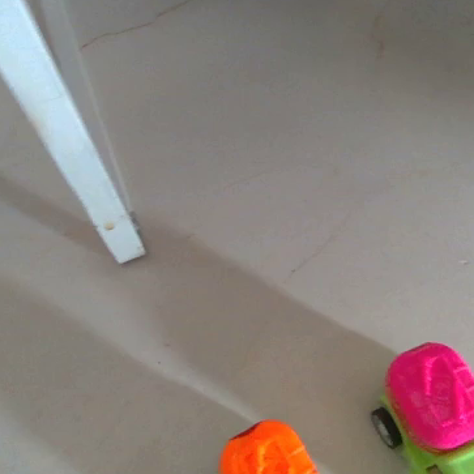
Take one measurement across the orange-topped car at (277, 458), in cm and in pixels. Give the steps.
True size ~ 2.6 cm
Endpoints: (220, 458), (311, 458)
Size in the image = 311 - 220 = 91 px
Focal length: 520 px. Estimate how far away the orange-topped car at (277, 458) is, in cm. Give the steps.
Depth = focal length * true size / size in the image = 520 * 2.6 / 91 = 14.9 cm
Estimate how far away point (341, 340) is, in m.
0.194
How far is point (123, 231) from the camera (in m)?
0.189
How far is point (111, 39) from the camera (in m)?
0.279
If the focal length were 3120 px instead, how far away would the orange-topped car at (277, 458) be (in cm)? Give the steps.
Depth = focal length * true size / size in the image = 3120 * 2.6 / 91 = 89.1 cm
